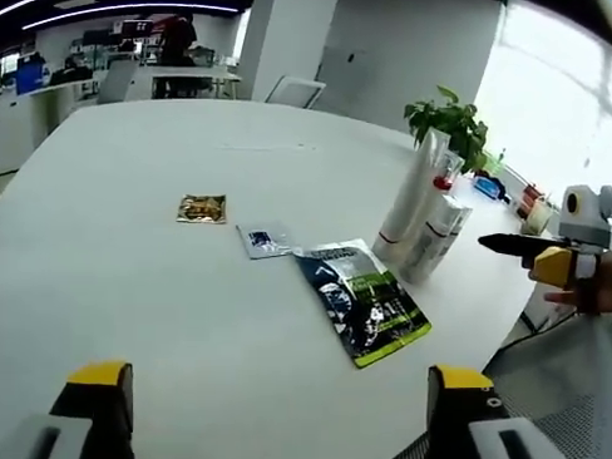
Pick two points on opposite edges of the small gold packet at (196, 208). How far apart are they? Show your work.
Actual size ≈ 6.5 cm
Endpoints: (178, 208), (225, 208)
Size in the image = 225 - 178 = 47 px
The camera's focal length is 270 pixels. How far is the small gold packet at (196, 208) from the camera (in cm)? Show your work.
Distance from the camera = focal length · actual size / size in the image = 270 · 6.5 / 47 = 37.3 cm
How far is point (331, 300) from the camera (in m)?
0.27
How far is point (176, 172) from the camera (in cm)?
41.5
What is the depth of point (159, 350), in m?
0.19
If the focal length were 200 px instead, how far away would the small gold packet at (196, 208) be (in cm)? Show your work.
Distance from the camera = focal length · actual size / size in the image = 200 · 6.5 / 47 = 27.7 cm
